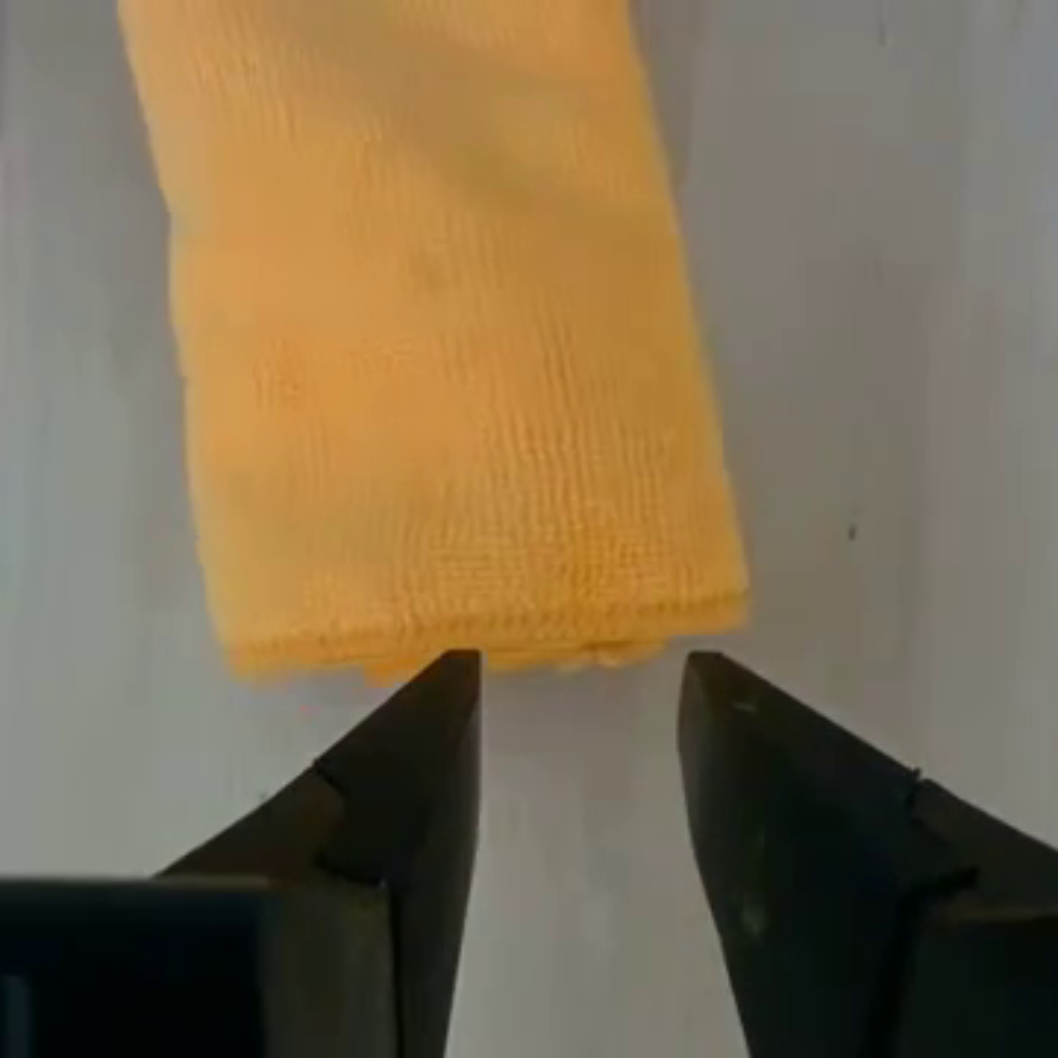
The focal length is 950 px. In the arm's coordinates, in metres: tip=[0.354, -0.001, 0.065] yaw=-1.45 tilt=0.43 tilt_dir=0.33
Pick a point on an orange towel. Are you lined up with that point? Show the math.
Orange towel: at (459, 480)
Where the gripper would land: (588, 665)
Gap right in the image ≈ -0.018 m
Gap up in the image ≈ 0.029 m
Image right, in the arm's axes = (cos(yaw), sin(yaw)) = (cos(-1.45), sin(-1.45)) = (0.121, -0.993)
Image up, in the arm's axes = (-sin(yaw), cos(yaw)) = (0.993, 0.121)
Move = gap right · image right + gap up · image up = -0.018 · (0.121, -0.993) + 0.029 · (0.993, 0.121) = (0.027, 0.021) m
Target = tip + move = (0.354, -0.001) + (0.027, 0.021) = (0.381, 0.020) m
Distance to move = √(0.027² + 0.021²) = 0.034 m
Lined up (within 0.02 m)? 0.034 ≥ 0.02, so no
